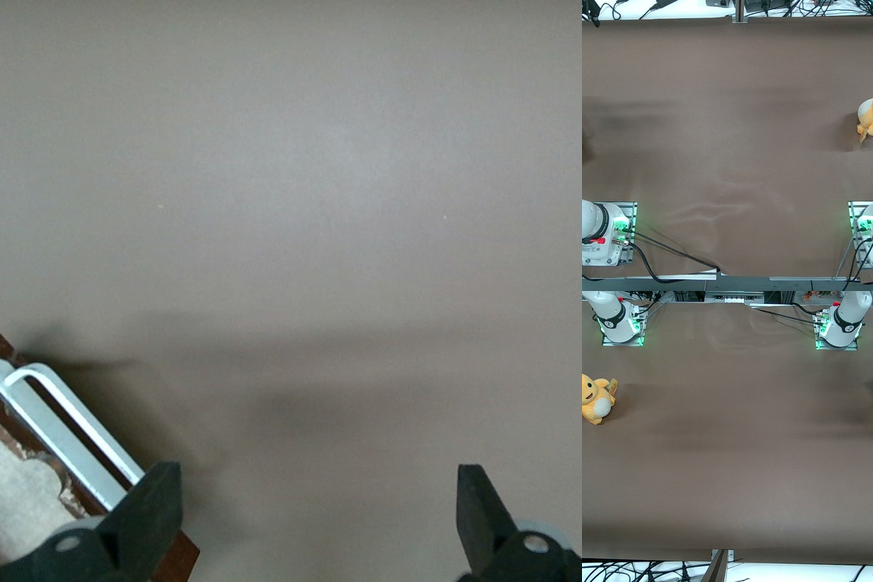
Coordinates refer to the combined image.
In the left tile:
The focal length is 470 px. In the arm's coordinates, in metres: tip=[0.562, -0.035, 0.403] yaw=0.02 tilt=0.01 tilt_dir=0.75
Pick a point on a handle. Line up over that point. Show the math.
Handle: at (62, 429)
Spot straight below the gripper: (335, 287)
Error right in the image ≈ -0.236 m
Error up in the image ≈ -0.096 m
Image right, in the arm's axes = (cos(yaw), sin(yaw)) = (cos(0.02), sin(0.02)) = (1.000, 0.020)
Image up, in the arm's axes = (-sin(yaw), cos(yaw)) = (-0.020, 1.000)
Move = error right * image right + error up * image up = -0.236 * (1.000, 0.020) + (-0.096) * (-0.020, 1.000) = (-0.234, -0.101) m
Target = tip + move = (0.562, -0.035) + (-0.234, -0.101) = (0.328, -0.136) m
Distance to move = sqrt((-0.234)^2 + (-0.101)^2) = 0.255 m
Lined up already (within 0.02 m)? 0.255 >= 0.02, so no
